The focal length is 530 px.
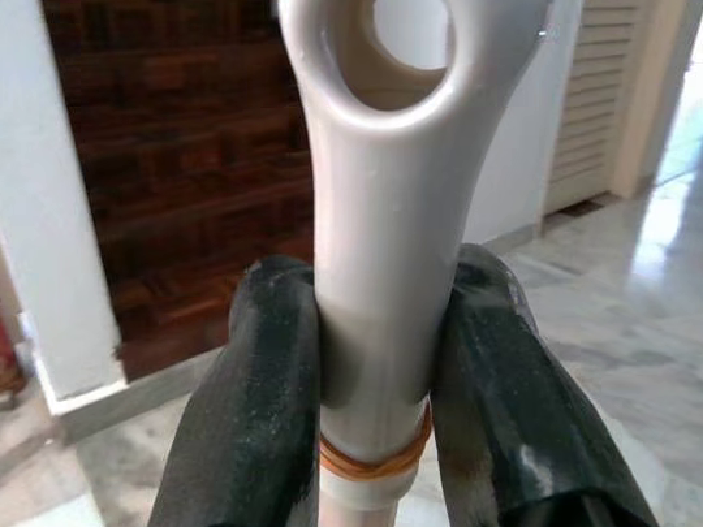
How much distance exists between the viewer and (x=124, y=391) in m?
1.087

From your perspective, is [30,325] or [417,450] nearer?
[417,450]

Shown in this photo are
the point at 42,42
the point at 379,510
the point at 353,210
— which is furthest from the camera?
the point at 42,42

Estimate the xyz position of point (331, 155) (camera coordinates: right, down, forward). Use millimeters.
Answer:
(-3, -13, 65)

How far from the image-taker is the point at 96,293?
0.974 metres

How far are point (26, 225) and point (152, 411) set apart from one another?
489mm

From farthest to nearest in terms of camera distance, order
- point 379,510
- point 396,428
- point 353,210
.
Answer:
point 379,510 > point 396,428 > point 353,210

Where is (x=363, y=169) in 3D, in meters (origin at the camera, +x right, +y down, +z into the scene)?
(0.001, -0.011, 0.064)

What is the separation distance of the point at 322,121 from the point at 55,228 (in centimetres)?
96.6

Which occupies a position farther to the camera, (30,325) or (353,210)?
(30,325)

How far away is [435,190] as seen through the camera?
2.53 inches

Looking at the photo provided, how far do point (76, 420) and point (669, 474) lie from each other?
3.774 ft

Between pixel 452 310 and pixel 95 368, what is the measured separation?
1.110m

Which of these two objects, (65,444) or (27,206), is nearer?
(27,206)

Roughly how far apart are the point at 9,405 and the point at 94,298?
40.2 cm

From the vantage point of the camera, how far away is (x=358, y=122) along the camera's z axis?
6.1 cm

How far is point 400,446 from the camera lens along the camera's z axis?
0.324 ft

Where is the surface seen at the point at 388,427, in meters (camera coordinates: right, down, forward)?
(0.006, 0.029, 0.093)

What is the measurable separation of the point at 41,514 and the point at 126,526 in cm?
16.1

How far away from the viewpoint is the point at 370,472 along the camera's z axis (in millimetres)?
102

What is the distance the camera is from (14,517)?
3.006 ft

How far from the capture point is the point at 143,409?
3.721 feet

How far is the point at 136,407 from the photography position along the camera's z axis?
1.121 meters
